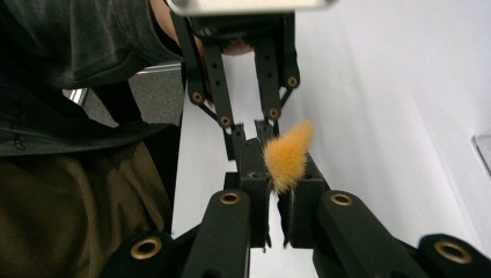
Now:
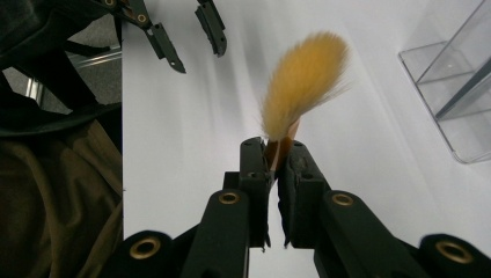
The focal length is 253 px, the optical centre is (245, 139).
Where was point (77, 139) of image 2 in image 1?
[124, 160]
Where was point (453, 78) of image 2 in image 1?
out of view
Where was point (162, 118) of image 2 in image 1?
[218, 163]
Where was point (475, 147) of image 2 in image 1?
out of view
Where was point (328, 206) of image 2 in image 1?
on the gripper
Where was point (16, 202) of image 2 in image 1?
[64, 220]
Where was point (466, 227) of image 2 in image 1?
out of view
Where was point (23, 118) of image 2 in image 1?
[79, 132]
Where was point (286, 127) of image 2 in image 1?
moved
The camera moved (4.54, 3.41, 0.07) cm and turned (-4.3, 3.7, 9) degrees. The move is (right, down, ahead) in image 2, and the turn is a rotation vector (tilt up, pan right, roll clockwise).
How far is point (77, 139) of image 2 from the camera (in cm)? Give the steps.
In image 1: (124, 160)
Lens distortion: small
Without the rotation = (124, 160) rotated by (4.3, -3.7, -9) degrees = (108, 162)
Shift in x = 108 - 77 = 31 px
Pixels from centre = 108 - 245 = -137 px
Depth = (focal length × move right - pixels from centre × move ahead) / shift = (253 × 4.54 - (-137) × 0.07) / 31 = (1148.62 - (-9.59)) / 31 = 1158.21 / 31 = 37.4 cm
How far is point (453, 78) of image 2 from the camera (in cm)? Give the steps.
In image 1: out of view, so can't triangulate
Depth by eye ≈ 19.8 cm
